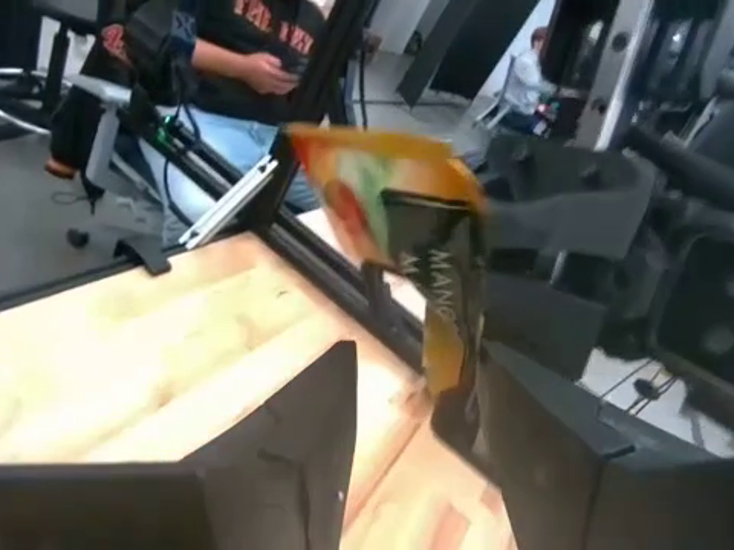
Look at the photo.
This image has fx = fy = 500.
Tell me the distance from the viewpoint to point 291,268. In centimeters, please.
65.5 centimeters.
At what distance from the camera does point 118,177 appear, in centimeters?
137.5 centimeters.
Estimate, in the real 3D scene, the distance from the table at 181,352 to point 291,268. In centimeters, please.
21.8 centimeters.
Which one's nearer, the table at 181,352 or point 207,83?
The table at 181,352.
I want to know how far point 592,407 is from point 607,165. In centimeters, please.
9.9 centimeters.
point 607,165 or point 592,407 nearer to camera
Point 592,407.
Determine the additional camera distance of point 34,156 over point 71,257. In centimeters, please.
26.3 centimeters.
